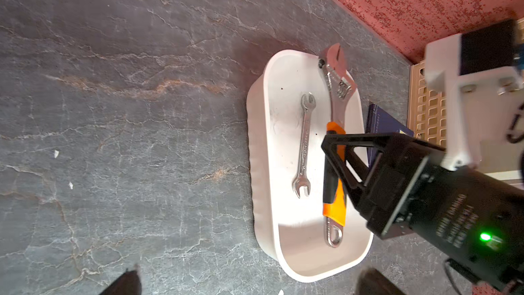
Are the gripper fingertips closer than 16 inches to the smaller chrome wrench at [300, 182]? Reply YES or NO.
YES
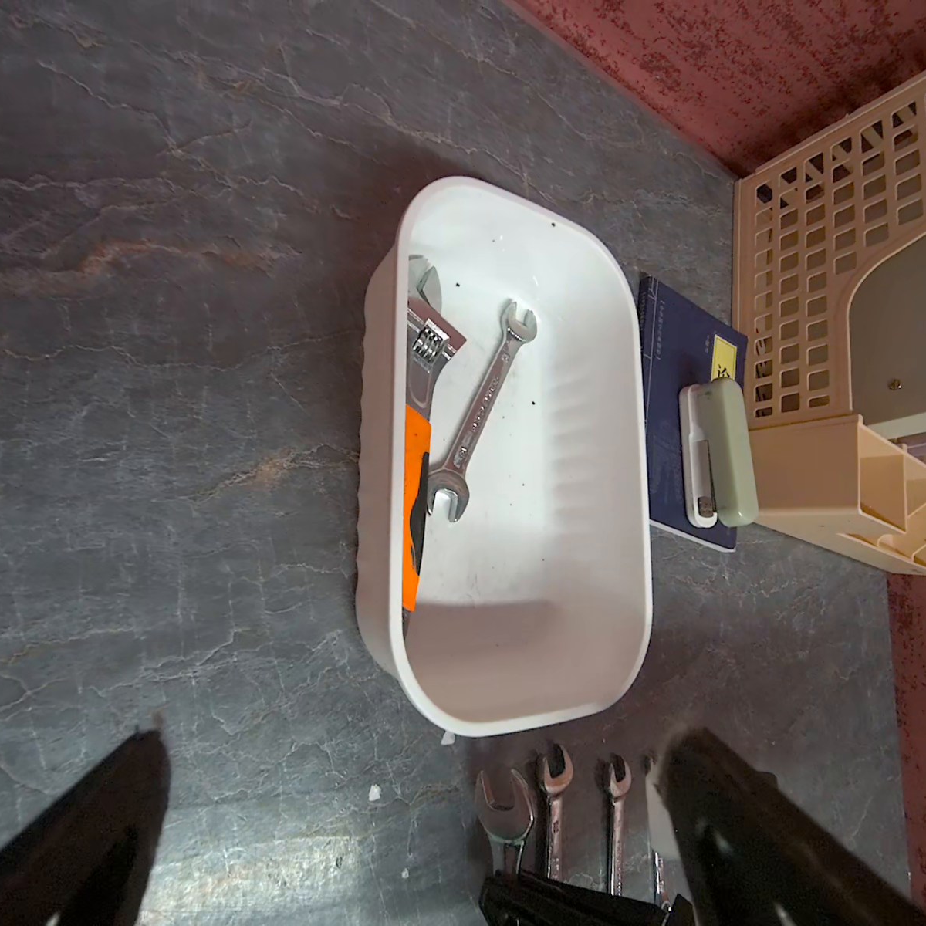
Are the gripper fingertips closer than 5.7 inches to the small silver open-end wrench at [518, 322]? Reply YES or NO.
NO
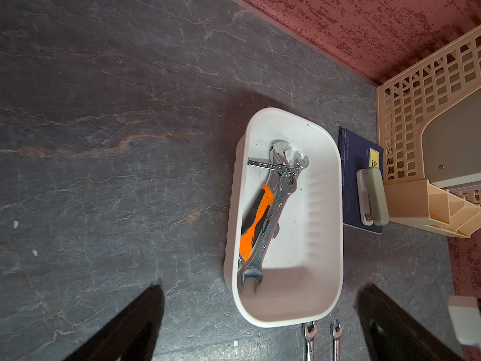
Are the gripper fingertips closer than 4 inches to the orange-and-black handle? Reply YES or NO.
NO
